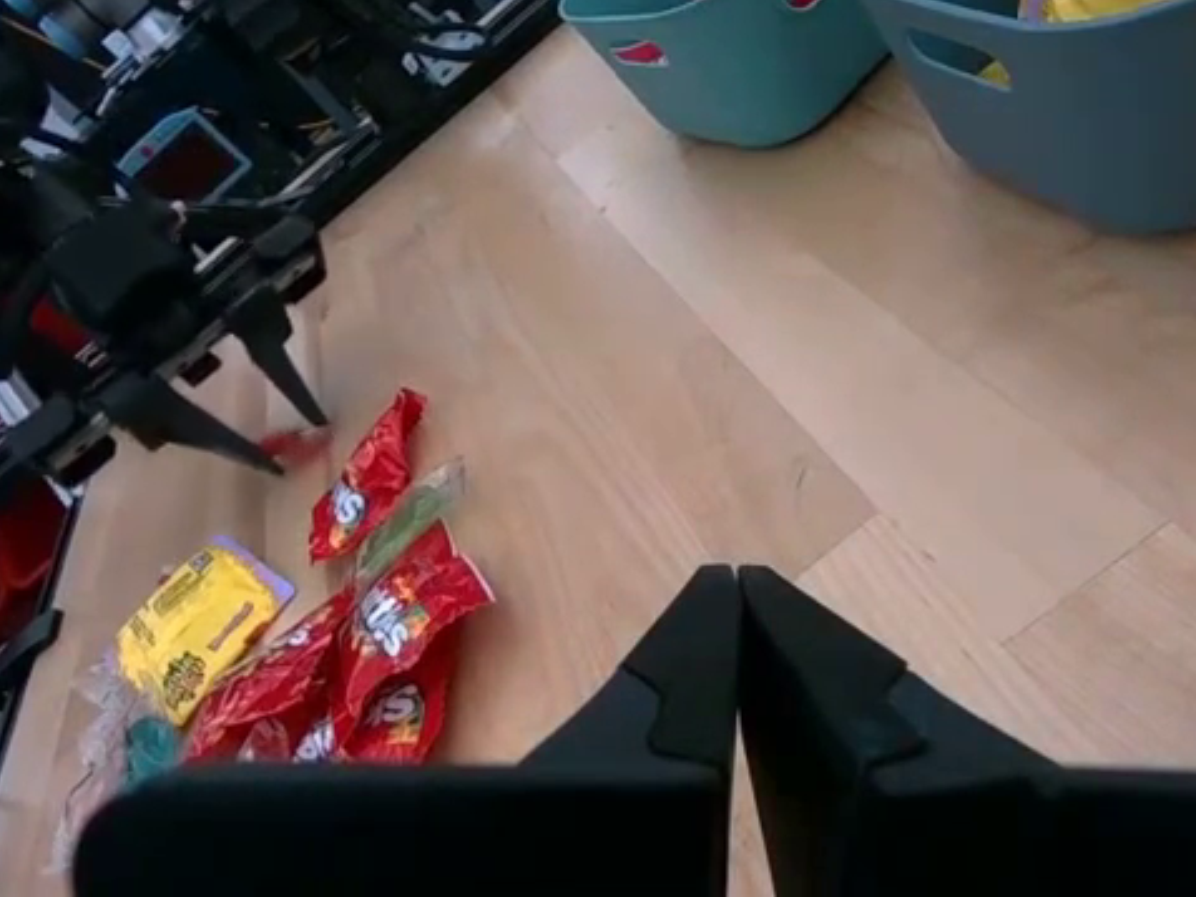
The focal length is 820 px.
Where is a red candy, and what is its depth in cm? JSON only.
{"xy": [358, 506], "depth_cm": 36.3}
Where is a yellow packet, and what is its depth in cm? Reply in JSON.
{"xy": [222, 596], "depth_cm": 37.1}
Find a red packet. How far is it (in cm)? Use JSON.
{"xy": [430, 591], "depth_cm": 28.6}
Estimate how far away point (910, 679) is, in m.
0.073
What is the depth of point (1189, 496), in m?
0.186
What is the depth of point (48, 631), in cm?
47.9
